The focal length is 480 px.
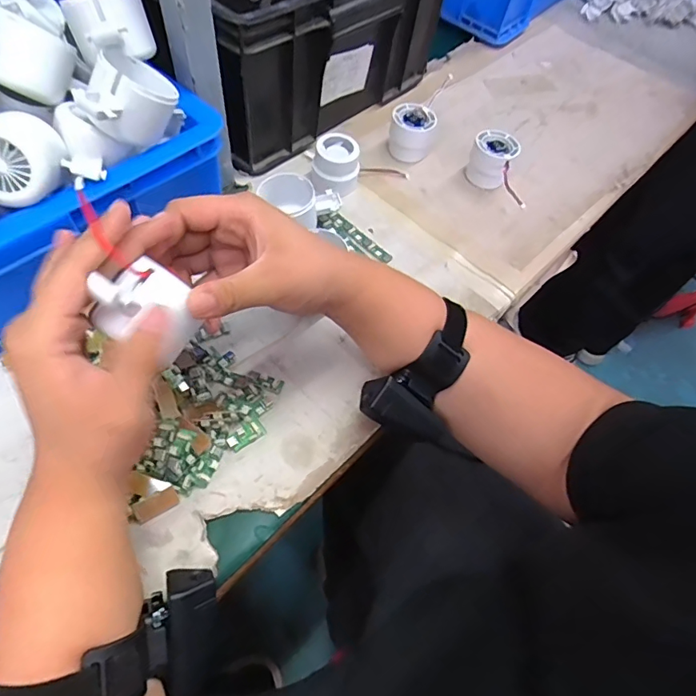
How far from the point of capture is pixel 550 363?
0.412m

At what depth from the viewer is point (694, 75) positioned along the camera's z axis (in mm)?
807

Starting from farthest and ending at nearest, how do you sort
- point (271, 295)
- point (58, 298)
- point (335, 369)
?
point (335, 369)
point (271, 295)
point (58, 298)

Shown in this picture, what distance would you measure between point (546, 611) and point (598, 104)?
732 millimetres

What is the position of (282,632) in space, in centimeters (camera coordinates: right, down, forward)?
(-13.7, 59.1, 100.3)

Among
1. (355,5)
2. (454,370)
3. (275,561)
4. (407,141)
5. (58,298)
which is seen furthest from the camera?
(275,561)

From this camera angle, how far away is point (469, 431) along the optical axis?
41.0cm

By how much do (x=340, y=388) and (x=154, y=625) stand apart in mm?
223

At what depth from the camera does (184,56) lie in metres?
0.406

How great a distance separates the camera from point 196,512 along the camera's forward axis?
1.214 feet

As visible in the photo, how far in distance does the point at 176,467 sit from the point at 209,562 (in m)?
0.075

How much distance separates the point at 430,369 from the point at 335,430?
9.7cm

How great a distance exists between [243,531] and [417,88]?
635mm

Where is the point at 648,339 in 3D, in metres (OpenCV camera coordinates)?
(0.914, -0.025, 1.470)

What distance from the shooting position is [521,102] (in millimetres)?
710

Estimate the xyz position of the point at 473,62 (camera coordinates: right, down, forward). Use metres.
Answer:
(0.195, -0.445, 0.751)

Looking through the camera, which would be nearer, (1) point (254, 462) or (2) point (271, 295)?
(2) point (271, 295)

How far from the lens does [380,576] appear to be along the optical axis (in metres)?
0.546

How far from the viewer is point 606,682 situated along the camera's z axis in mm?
243

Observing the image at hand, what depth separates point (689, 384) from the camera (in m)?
1.484

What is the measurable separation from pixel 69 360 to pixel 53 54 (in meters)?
0.257

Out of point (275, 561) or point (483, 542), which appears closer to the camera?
point (483, 542)

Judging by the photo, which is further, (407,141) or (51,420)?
(407,141)
